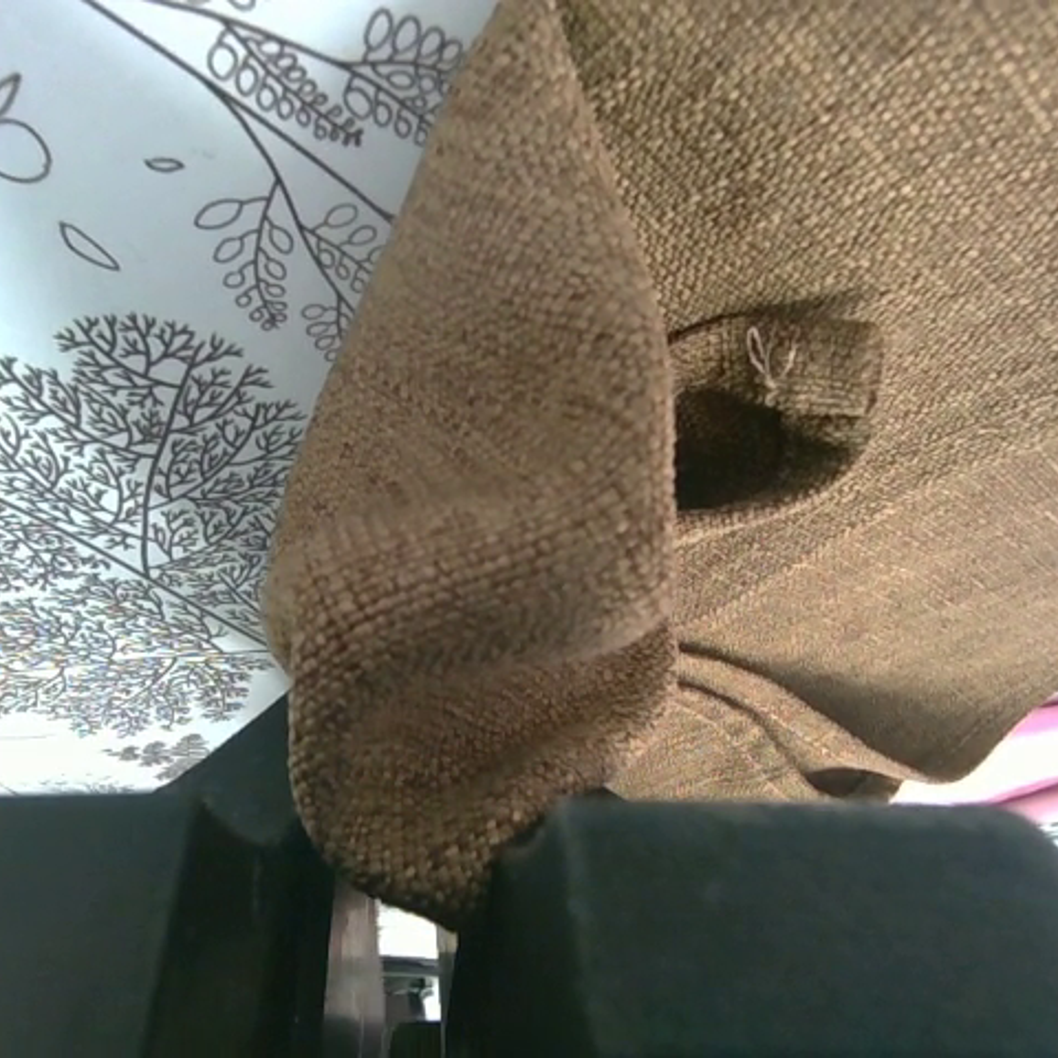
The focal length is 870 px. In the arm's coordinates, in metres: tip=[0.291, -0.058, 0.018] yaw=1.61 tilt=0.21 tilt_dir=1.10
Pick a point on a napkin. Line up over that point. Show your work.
Napkin: pixel (492, 552)
Where the gripper would land: (394, 610)
Gap right in the image ≈ 0.004 m
Gap up in the image ≈ 0.071 m
Image right, in the arm's axes = (cos(yaw), sin(yaw)) = (cos(1.61), sin(1.61)) = (-0.039, 0.999)
Image up, in the arm's axes = (-sin(yaw), cos(yaw)) = (-0.999, -0.039)
Move = gap right × image right + gap up × image up = 0.004 × (-0.039, 0.999) + 0.071 × (-0.999, -0.039) = (-0.071, 0.001) m
New position = tip + move = (0.291, -0.058) + (-0.071, 0.001) = (0.220, -0.057) m
Length of the move = √((-0.071)² + 0.001²) = 0.071 m
Already lined up (within 0.02 m)? 0.071 ≥ 0.02, so no
